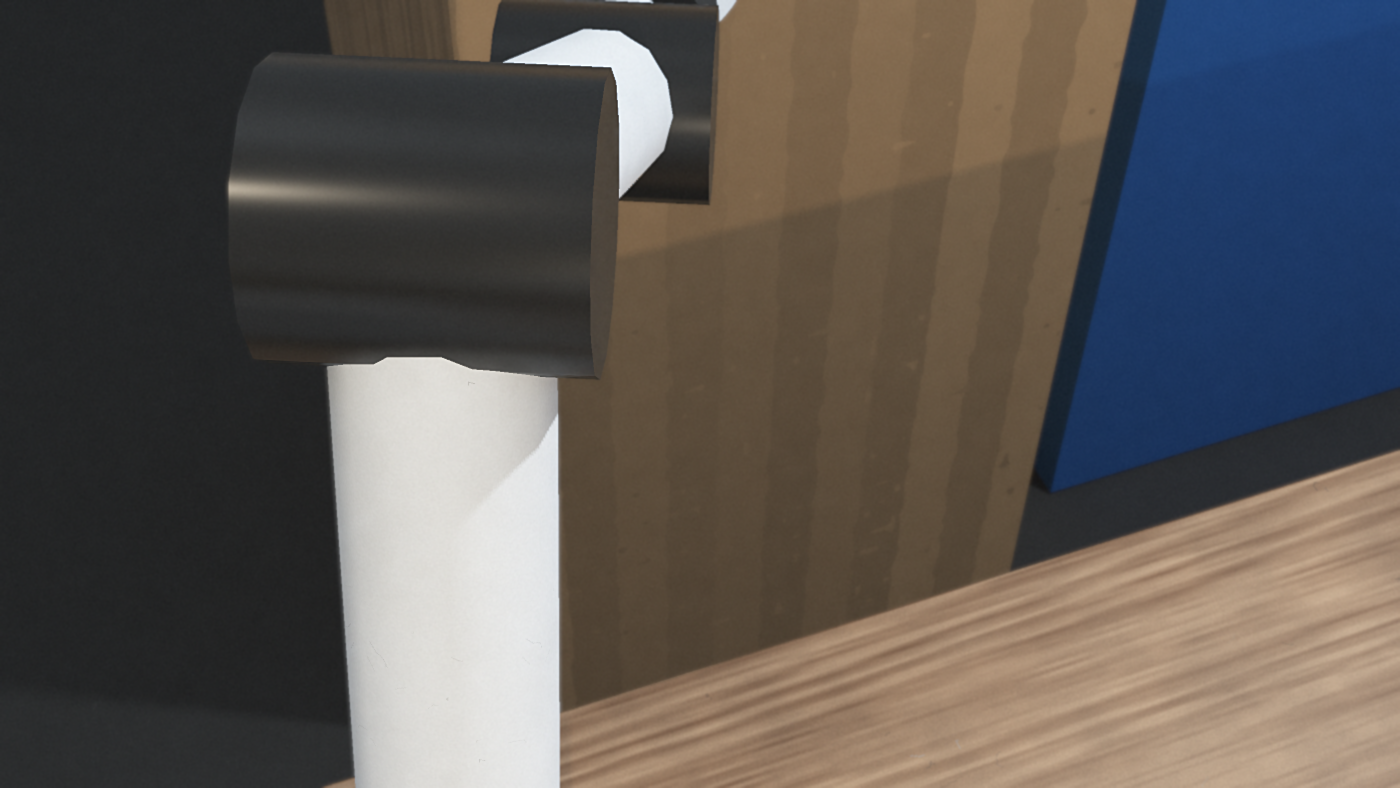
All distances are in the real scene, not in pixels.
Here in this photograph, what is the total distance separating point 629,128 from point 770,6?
0.718m

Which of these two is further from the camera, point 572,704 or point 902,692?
point 572,704

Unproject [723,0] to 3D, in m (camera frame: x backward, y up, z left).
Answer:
(-0.899, 0.189, -0.011)

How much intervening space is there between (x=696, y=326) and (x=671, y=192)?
0.775 meters

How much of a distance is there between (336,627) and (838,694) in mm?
1185

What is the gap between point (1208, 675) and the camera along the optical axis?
776 mm

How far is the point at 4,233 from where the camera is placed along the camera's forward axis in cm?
225.0

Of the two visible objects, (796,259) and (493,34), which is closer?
(493,34)

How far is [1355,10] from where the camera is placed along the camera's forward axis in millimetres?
1617

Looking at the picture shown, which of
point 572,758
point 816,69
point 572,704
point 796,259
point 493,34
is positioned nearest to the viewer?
point 493,34

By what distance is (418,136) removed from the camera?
1.314 feet

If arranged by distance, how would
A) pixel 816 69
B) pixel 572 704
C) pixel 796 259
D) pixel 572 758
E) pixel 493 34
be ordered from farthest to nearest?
pixel 572 704, pixel 796 259, pixel 816 69, pixel 572 758, pixel 493 34

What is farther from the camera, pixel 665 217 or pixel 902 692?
pixel 665 217

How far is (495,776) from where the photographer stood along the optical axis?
0.477 meters

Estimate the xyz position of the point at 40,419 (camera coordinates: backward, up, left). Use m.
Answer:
(-2.051, -0.028, 0.723)

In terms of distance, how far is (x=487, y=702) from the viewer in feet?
1.528

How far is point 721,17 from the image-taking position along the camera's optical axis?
896 millimetres

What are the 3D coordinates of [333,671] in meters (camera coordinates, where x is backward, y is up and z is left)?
(-1.835, -0.272, 0.359)

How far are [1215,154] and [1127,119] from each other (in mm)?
109

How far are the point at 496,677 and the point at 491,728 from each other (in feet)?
0.050

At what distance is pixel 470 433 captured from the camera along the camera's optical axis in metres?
0.430

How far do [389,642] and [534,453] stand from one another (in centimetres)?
6.1

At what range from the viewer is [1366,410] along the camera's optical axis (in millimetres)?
2081
